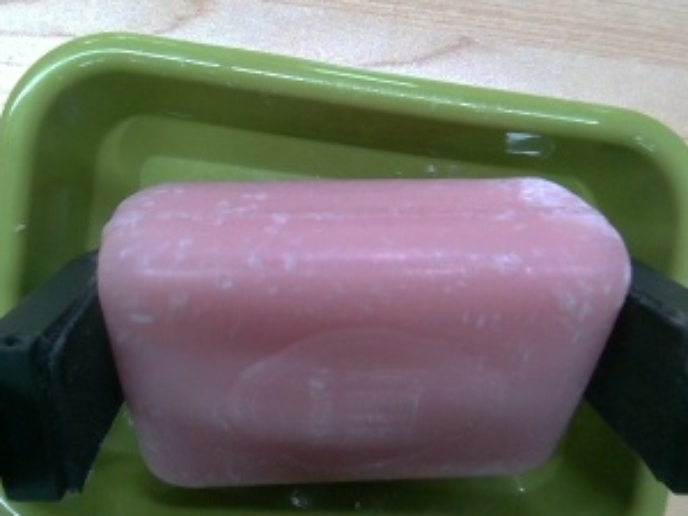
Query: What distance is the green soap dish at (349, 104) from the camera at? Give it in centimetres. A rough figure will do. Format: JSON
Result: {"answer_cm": 8}
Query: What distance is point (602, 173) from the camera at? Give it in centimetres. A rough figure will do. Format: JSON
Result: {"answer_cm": 10}
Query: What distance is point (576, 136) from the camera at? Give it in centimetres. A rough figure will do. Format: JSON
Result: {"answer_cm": 9}
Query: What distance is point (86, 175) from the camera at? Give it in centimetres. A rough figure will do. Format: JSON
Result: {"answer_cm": 10}
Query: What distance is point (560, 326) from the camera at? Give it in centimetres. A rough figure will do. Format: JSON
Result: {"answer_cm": 7}
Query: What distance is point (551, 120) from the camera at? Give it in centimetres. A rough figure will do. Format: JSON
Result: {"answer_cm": 9}
